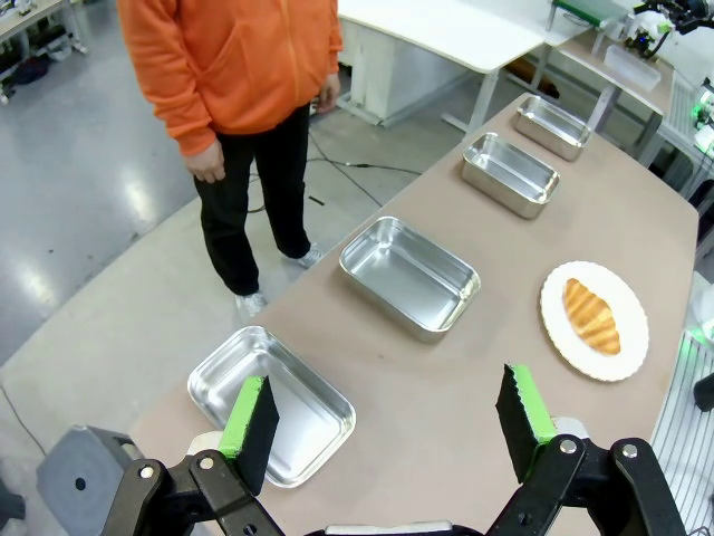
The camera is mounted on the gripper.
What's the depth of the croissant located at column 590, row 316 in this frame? From the viewpoint of this photo, the croissant located at column 590, row 316 is 568 mm away.
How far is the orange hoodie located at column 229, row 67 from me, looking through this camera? The camera's distance to the orange hoodie located at column 229, row 67 comes out to 678 mm.
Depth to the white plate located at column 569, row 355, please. In camera coordinates, the white plate located at column 569, row 355 has a depth of 544 mm.
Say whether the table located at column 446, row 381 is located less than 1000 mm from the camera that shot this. Yes.
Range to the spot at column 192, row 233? In camera coordinates, the spot at column 192, row 233 has a depth of 1765 mm.
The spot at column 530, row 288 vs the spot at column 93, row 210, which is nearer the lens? Between the spot at column 530, row 288 and the spot at column 93, row 210, the lens is nearest to the spot at column 530, row 288.
